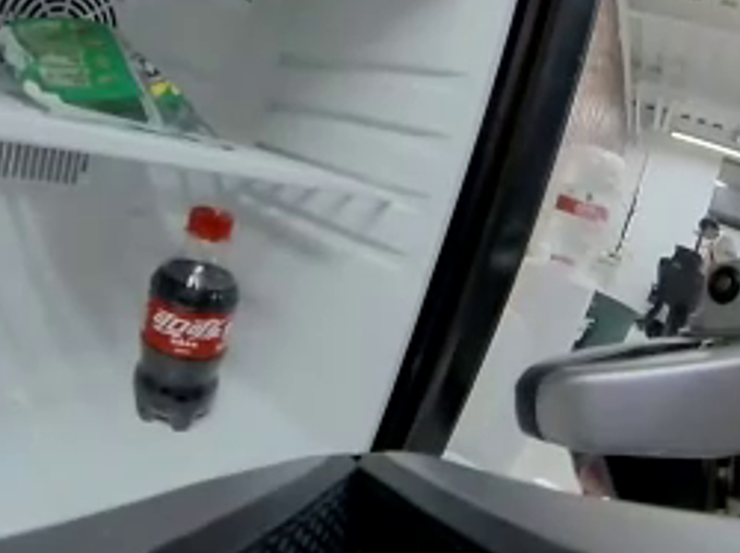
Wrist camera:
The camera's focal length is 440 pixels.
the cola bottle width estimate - 5cm
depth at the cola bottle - 27cm
